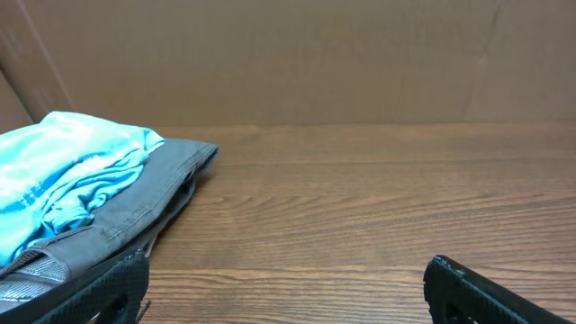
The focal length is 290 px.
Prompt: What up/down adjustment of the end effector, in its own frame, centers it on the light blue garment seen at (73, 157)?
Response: down: 5.9 cm

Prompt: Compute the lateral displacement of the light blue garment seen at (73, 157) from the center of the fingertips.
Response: left: 23.0 cm

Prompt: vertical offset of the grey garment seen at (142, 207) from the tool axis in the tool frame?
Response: down: 9.8 cm

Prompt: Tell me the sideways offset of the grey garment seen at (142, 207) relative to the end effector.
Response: left: 14.8 cm

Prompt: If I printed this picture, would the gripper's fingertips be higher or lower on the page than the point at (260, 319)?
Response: higher

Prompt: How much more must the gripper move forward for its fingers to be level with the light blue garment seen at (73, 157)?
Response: 20.8 cm

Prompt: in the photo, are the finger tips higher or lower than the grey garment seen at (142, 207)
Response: lower

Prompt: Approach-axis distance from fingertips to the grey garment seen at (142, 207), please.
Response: 17.4 cm

